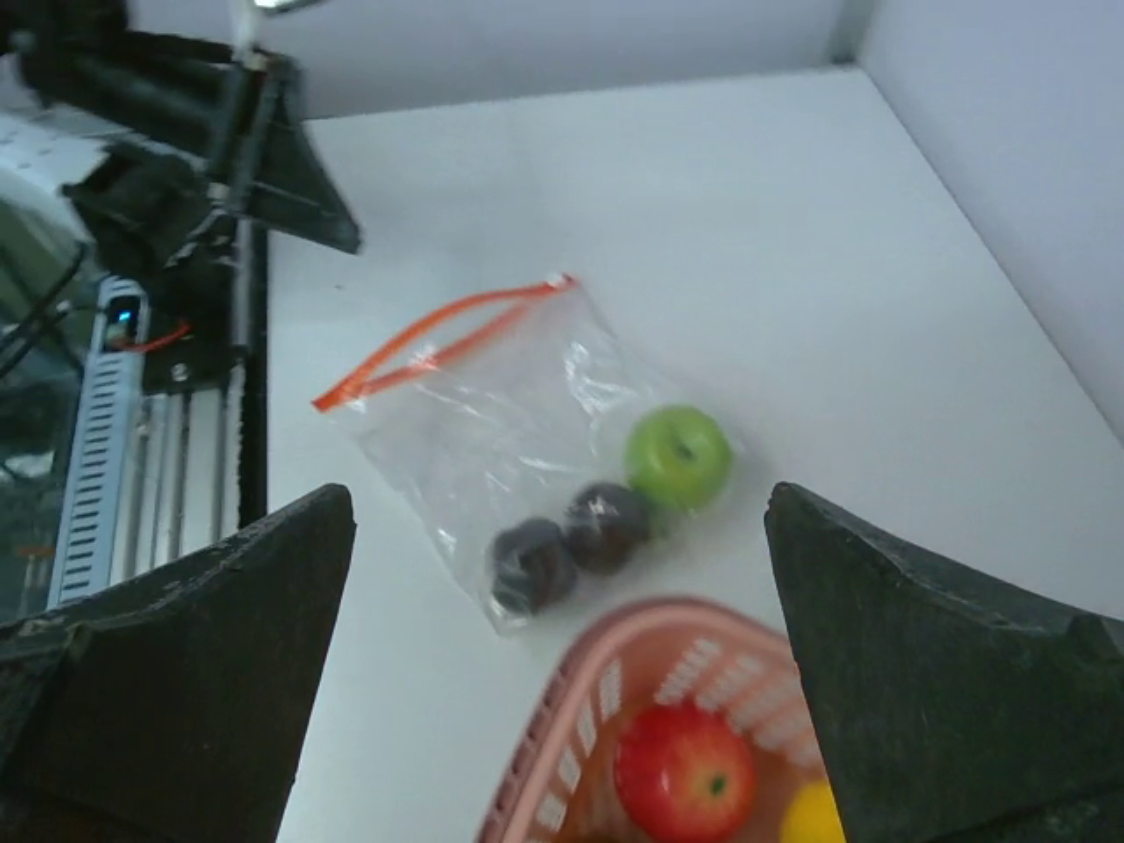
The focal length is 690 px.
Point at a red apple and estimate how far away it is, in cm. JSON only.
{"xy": [685, 773], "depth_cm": 37.7}
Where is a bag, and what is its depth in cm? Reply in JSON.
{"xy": [475, 422], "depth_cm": 56.8}
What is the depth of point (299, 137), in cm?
42.1
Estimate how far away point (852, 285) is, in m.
0.666
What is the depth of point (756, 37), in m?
0.847
